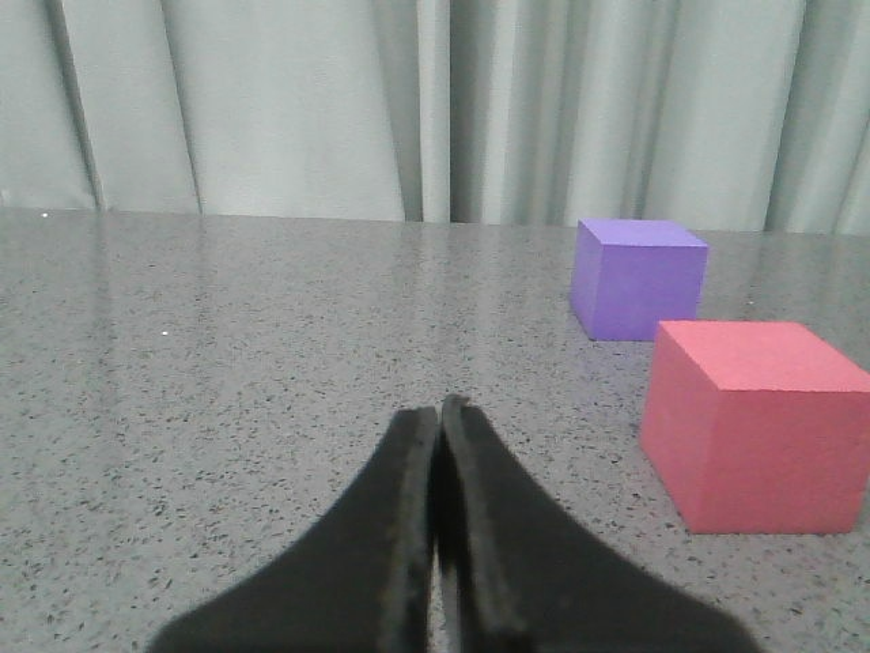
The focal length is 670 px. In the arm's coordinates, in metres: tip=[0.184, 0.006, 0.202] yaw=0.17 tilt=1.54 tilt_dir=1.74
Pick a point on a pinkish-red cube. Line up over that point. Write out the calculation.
Pinkish-red cube: at (756, 425)
Spot straight below the gripper: below the picture
Error right in the picture ≈ 0.112 m
Error up in the picture ≈ 0.098 m
Picture right, in the arm's axes = (cos(yaw), sin(yaw)) = (cos(0.17), sin(0.17)) = (0.986, 0.169)
Picture up, in the arm's axes = (-sin(yaw), cos(yaw)) = (-0.169, 0.986)
Move = error right × picture right + error up × picture up = 0.112 × (0.986, 0.169) + 0.098 × (-0.169, 0.986) = (0.094, 0.116) m
New position = tip + move = (0.184, 0.006) + (0.094, 0.116) = (0.278, 0.122) m
Distance to move = √(0.094² + 0.116²) = 0.149 m
Lined up already (within 0.02 m)? 0.149 ≥ 0.02, so no
